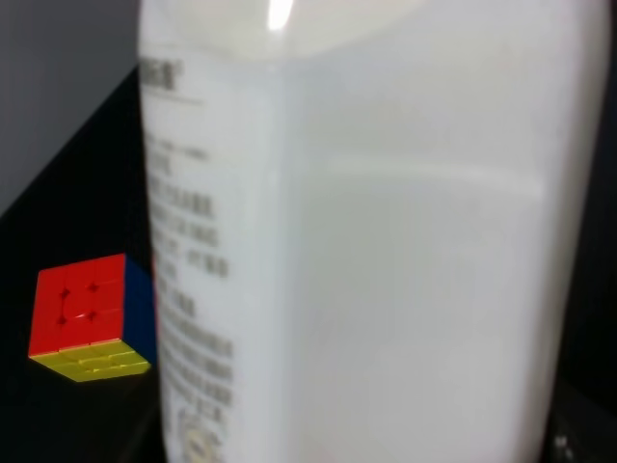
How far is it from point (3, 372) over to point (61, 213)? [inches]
4.7in.

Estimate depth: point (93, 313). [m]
0.322m.

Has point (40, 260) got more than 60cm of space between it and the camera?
No.

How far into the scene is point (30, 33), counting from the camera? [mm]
421mm.

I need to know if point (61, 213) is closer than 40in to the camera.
Yes.

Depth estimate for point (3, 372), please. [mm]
381mm.

